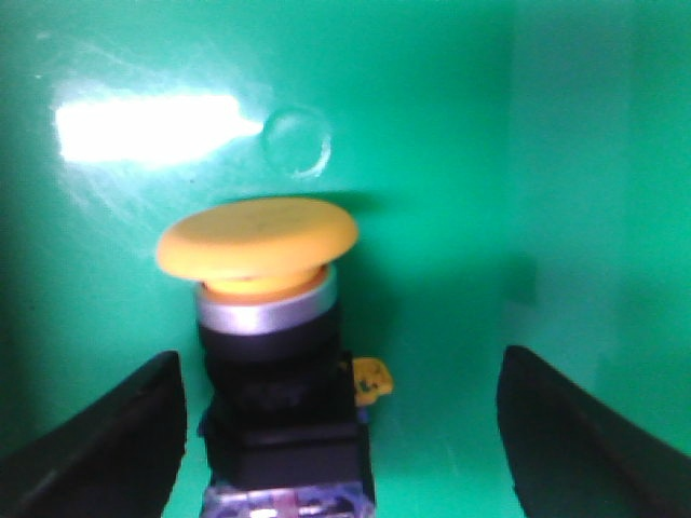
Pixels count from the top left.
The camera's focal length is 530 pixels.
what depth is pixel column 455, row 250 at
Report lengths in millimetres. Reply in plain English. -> In camera coordinates, pixel column 455, row 250 has a depth of 128 millimeters.
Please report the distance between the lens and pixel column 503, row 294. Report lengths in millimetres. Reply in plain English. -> Pixel column 503, row 294 sits 132 millimeters from the camera.
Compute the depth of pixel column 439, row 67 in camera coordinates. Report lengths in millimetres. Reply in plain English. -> Pixel column 439, row 67 has a depth from the camera of 118 millimeters.
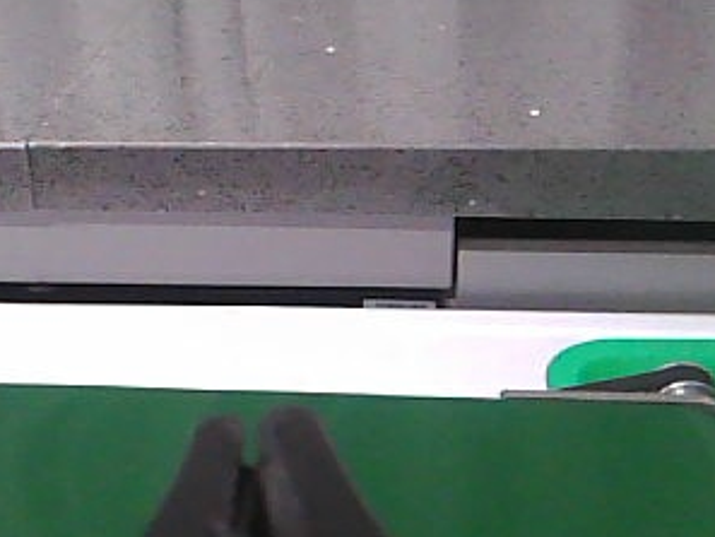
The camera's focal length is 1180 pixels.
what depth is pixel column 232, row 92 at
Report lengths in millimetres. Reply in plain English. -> In camera coordinates, pixel column 232, row 92 has a depth of 669 millimeters.
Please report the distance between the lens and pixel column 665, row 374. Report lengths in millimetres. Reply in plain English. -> Pixel column 665, row 374 sits 455 millimeters from the camera.
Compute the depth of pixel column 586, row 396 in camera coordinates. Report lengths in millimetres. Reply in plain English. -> Pixel column 586, row 396 has a depth from the camera of 442 millimeters.
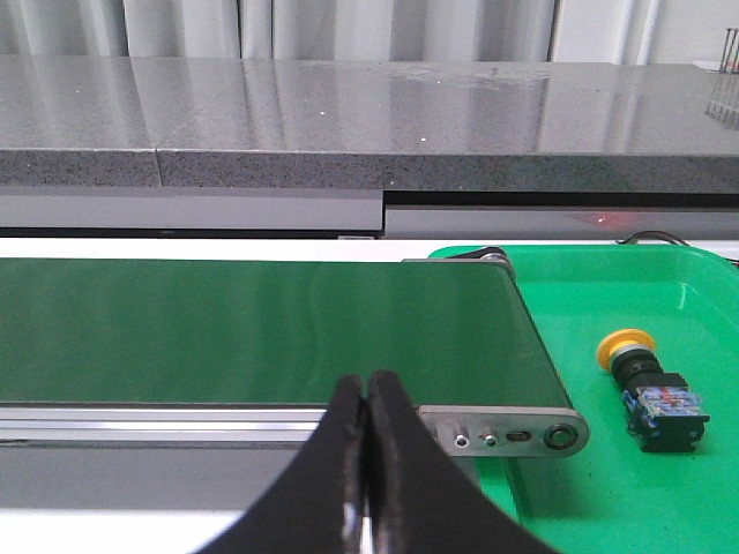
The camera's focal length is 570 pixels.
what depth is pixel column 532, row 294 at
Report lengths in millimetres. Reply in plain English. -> In camera coordinates, pixel column 532, row 294 has a depth of 496 millimeters.
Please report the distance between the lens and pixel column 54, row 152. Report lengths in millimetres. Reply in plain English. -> Pixel column 54, row 152 sits 549 millimeters from the camera.
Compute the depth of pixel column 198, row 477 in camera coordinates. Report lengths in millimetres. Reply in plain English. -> Pixel column 198, row 477 has a depth from the camera of 313 millimeters.
